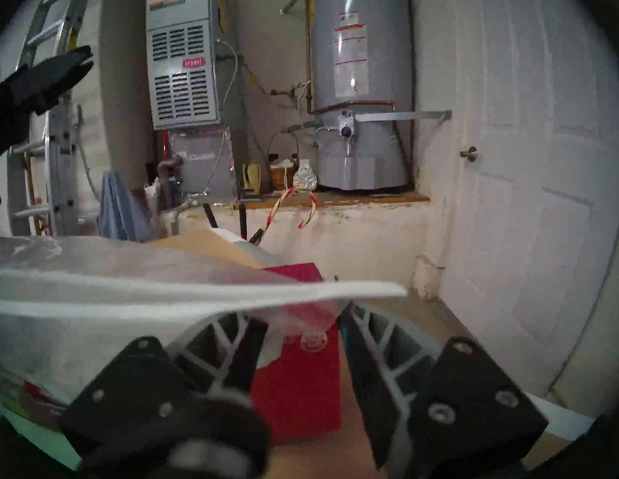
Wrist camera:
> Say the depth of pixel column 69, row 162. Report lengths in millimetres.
roughly 879 mm
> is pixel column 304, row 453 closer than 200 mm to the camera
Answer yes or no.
yes
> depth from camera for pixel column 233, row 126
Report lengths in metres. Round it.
roughly 1.43 m
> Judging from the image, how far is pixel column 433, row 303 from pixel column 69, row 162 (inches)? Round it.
roughly 80 in
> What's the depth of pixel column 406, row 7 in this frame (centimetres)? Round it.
roughly 119 cm
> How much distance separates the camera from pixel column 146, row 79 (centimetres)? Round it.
roughly 143 cm
